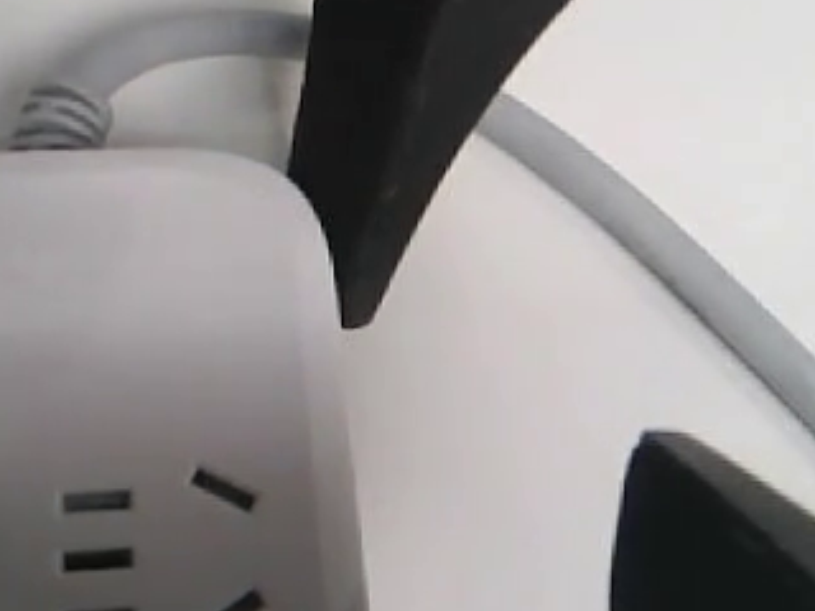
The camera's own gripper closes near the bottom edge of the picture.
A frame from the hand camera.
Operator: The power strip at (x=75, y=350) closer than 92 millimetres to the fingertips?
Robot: yes
